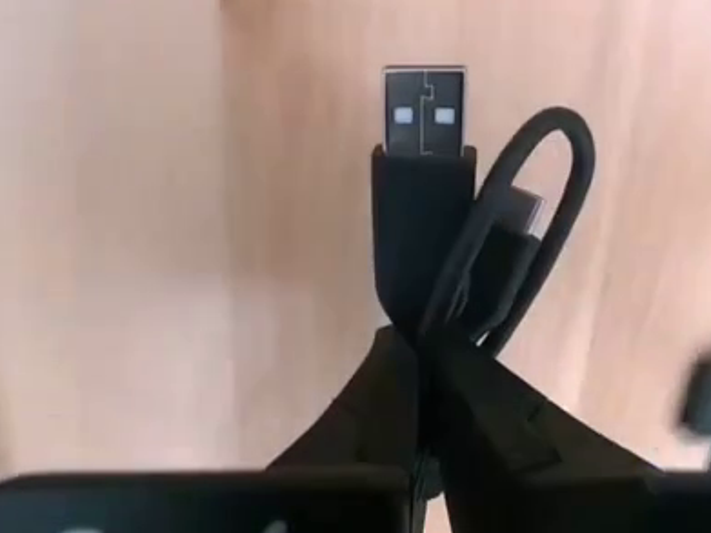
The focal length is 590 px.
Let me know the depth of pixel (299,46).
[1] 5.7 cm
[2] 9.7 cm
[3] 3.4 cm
[2] 9.7 cm
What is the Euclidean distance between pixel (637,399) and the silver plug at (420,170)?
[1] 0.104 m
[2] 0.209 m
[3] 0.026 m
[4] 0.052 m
[1] 0.104 m
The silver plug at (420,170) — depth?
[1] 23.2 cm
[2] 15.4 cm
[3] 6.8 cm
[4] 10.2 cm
[4] 10.2 cm
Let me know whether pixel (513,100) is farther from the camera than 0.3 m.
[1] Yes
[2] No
[2] No
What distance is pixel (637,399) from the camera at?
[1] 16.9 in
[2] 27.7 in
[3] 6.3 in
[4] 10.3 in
[3] 6.3 in
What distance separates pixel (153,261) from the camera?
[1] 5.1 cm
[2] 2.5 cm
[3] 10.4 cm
[3] 10.4 cm
